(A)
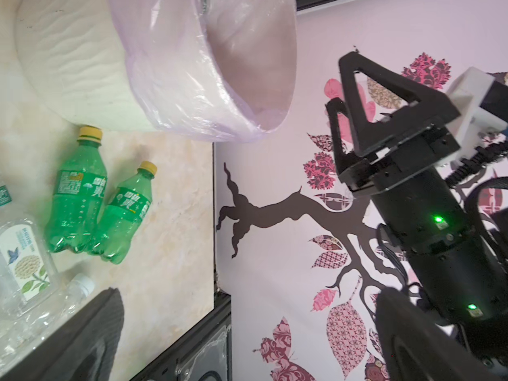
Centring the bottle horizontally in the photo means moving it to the right.
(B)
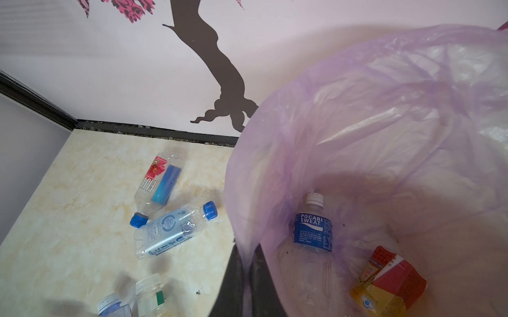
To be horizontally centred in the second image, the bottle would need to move right.
